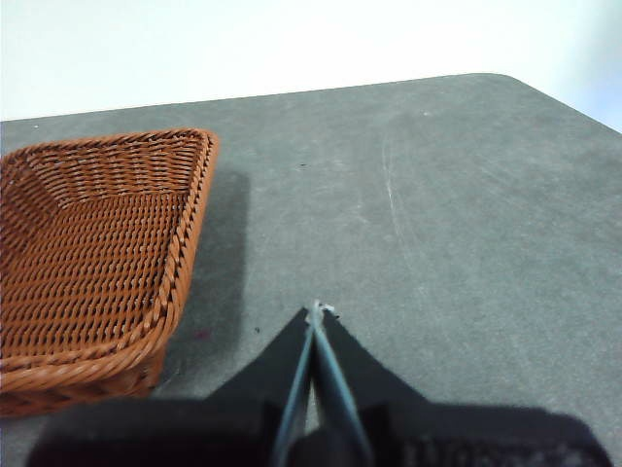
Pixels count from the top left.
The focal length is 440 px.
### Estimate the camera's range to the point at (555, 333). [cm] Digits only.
27

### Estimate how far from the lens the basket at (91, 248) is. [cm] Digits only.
36

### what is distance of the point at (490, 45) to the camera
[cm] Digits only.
71

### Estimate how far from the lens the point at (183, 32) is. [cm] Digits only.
64

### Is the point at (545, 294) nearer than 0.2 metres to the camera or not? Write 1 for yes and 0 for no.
0

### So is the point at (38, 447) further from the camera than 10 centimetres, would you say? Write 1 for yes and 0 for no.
0

